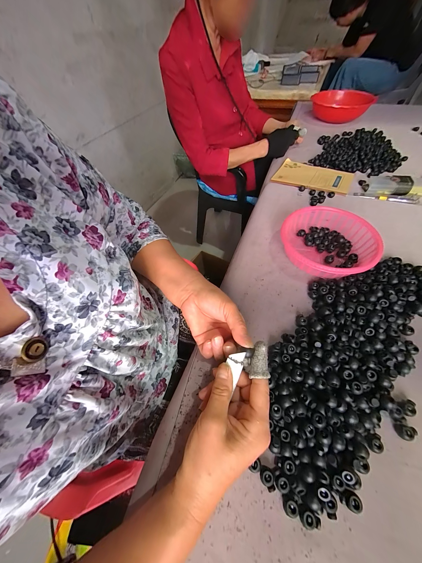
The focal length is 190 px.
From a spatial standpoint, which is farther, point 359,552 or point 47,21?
point 47,21

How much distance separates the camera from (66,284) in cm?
18.1

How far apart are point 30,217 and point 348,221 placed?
0.499 m

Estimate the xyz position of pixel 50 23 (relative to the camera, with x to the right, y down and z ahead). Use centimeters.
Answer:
(-61.6, -99.2, 71.7)

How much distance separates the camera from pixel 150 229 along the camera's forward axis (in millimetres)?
340

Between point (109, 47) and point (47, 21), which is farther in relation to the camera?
point (109, 47)

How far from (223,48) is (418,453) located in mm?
1052

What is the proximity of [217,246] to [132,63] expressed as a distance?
1074 mm

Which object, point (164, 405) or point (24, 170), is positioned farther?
point (164, 405)

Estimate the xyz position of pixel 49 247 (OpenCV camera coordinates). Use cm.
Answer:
(-14.5, -3.0, 16.7)

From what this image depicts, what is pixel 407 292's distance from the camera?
30.6 cm

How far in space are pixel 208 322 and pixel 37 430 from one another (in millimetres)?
194

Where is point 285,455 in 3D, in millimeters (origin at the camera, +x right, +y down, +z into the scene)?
(85, 200, 215)

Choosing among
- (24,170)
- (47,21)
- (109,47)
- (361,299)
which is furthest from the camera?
(109,47)

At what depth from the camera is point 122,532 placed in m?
0.177

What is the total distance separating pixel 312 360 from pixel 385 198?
0.523m

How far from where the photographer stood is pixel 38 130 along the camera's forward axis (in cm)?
16.8

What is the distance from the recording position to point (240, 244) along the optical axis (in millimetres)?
419

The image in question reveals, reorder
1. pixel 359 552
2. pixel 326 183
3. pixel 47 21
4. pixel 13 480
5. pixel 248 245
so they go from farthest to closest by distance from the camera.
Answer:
pixel 47 21
pixel 326 183
pixel 248 245
pixel 359 552
pixel 13 480

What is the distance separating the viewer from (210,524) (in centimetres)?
19.9

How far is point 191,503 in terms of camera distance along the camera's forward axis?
15.9 cm

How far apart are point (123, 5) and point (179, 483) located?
174.4 cm

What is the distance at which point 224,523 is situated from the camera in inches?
7.84
